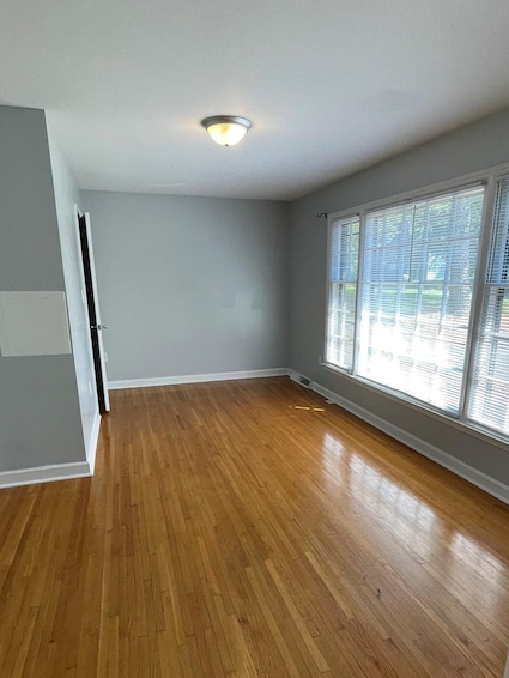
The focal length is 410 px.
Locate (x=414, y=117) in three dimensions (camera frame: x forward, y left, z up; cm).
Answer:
(278, -104, 140)

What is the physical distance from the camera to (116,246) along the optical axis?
531 centimetres

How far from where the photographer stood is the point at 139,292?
214 inches

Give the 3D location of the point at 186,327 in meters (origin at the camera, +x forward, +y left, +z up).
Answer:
(5.67, 0.91, 0.11)

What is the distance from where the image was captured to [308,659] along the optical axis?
4.81 feet

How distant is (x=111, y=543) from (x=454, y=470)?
8.07 ft

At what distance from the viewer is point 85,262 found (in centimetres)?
421

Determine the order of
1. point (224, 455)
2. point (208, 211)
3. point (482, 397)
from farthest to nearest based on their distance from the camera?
1. point (208, 211)
2. point (224, 455)
3. point (482, 397)

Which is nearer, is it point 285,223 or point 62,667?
point 62,667

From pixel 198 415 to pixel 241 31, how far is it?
11.1 feet

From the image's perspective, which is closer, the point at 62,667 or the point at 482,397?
the point at 62,667

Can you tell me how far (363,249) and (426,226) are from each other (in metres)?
0.86

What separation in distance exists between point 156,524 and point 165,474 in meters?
0.65

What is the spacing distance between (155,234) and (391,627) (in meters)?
4.92

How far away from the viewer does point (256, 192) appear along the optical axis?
5.31 metres

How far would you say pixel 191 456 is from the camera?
338 cm

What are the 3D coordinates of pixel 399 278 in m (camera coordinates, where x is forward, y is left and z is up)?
(3.65, -1.29, 0.51)

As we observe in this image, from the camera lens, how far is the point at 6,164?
272 cm

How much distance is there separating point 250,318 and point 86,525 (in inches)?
154

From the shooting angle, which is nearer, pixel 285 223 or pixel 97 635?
pixel 97 635

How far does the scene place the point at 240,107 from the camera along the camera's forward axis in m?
2.66

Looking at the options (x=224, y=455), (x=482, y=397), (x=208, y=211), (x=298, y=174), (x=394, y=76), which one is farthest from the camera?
(x=208, y=211)

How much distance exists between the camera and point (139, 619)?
5.57 ft
